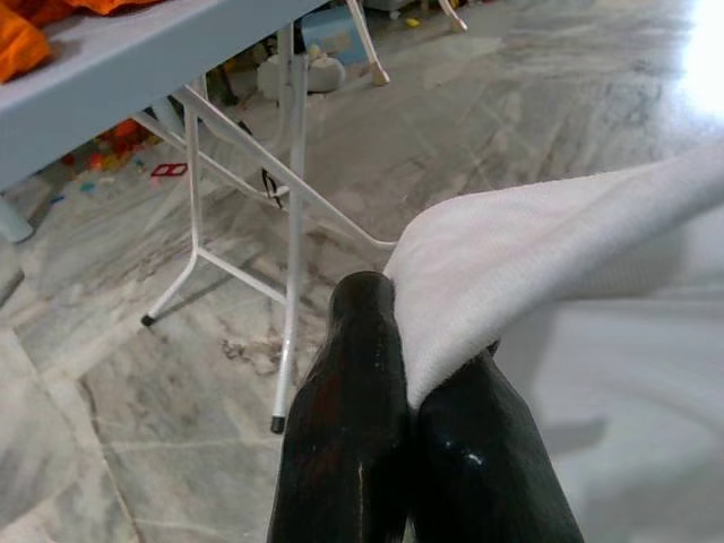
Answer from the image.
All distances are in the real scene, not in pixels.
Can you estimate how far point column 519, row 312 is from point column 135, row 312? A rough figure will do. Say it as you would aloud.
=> One hundred twenty-eight centimetres
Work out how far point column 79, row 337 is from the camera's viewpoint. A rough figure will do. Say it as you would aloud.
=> One hundred sixteen centimetres
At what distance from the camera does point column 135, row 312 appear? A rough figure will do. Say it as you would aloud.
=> One hundred eighteen centimetres
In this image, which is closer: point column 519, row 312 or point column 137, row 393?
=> Point column 519, row 312
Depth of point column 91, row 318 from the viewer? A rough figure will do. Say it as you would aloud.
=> One hundred twenty centimetres
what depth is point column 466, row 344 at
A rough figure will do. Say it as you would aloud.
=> Six centimetres
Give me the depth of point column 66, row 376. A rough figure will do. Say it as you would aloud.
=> One hundred eight centimetres
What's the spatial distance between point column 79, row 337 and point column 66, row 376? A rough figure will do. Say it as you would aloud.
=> Eleven centimetres
